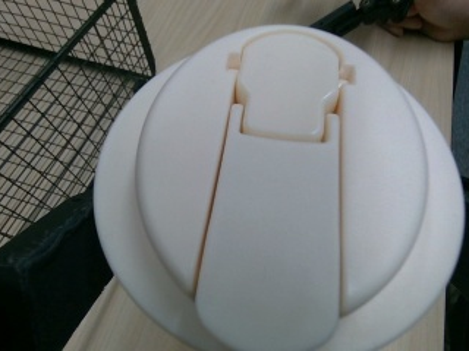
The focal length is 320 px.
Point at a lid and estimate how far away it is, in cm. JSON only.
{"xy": [273, 230], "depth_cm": 5.1}
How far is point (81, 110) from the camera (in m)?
0.283
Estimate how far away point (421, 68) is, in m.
0.313
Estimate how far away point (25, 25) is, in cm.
34.5
